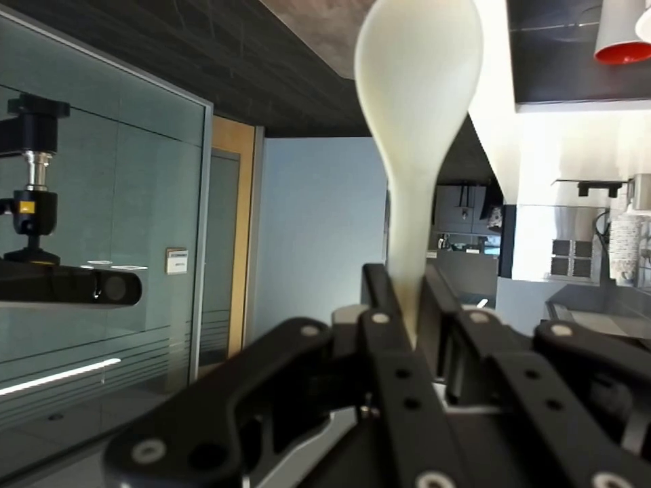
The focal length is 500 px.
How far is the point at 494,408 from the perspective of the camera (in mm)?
99

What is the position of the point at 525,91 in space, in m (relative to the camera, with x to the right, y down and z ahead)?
(0.349, -0.267, 0.882)

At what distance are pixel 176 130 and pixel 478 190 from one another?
3.170 m

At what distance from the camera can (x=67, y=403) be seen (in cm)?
382.2

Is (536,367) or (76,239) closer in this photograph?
(536,367)

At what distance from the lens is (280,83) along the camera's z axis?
12.265ft

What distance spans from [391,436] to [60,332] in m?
4.228

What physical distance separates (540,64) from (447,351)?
2.533 ft

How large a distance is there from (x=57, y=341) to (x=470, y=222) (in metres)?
4.116

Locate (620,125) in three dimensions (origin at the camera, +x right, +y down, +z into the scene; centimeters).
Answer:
(53.4, -21.5, 92.1)

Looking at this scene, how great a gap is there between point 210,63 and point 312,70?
71.1 cm

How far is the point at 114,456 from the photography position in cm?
7.8

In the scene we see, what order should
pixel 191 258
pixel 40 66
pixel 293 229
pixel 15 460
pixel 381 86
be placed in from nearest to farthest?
pixel 381 86 < pixel 40 66 < pixel 15 460 < pixel 191 258 < pixel 293 229

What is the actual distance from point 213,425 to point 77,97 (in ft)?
13.041

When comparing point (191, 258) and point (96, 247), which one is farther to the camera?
point (191, 258)

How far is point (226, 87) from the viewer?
12.851 ft

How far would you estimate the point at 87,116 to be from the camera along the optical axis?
11.744ft

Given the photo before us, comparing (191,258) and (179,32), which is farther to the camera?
(191,258)

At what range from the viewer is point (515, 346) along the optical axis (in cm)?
11.4

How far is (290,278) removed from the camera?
5.641 meters

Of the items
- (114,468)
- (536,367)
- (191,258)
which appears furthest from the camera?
(191,258)

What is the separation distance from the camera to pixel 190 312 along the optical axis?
487.3cm

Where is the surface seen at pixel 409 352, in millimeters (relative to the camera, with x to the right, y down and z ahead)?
(17, 23, 105)
